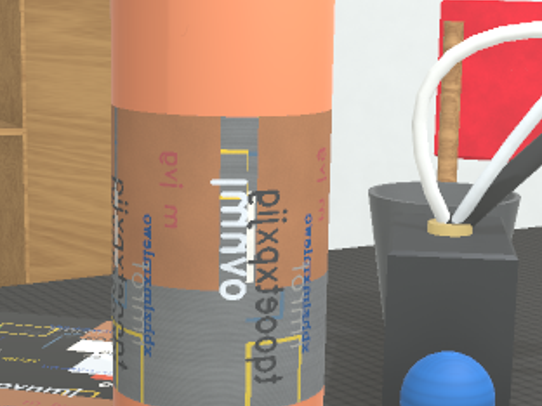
If I'm looking through this camera, how far away is the spot at (x=419, y=188)? Roughly is fine. Write numbers in words.
eighty-three centimetres
Seen from the camera, which is farther off, the spot at (x=282, y=35) or the ball at (x=447, y=398)?
the ball at (x=447, y=398)
Which one's nearer, the spot at (x=285, y=389) or the spot at (x=351, y=368)?
the spot at (x=285, y=389)
From where this photo was taken, how far away is the spot at (x=202, y=54)? Roughly is fine. Write numbers in words.
fifty-one centimetres
Give me the range from the camera to the spot at (x=525, y=290). Roughly is fine. Write numbers in words.
ninety-two centimetres
